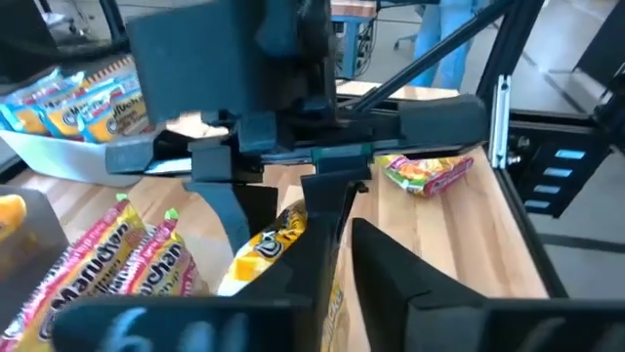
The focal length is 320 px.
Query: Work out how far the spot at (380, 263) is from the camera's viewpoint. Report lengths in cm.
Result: 7.6
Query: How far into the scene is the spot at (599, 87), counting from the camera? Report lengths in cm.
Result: 273.3
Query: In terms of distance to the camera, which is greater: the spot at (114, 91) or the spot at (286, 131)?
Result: spot at (114, 91)
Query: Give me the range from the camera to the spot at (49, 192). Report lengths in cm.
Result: 44.9
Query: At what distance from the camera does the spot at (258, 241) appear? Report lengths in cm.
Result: 13.5
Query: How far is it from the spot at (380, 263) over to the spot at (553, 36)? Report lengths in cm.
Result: 495.1
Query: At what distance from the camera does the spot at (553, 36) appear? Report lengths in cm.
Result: 374.7
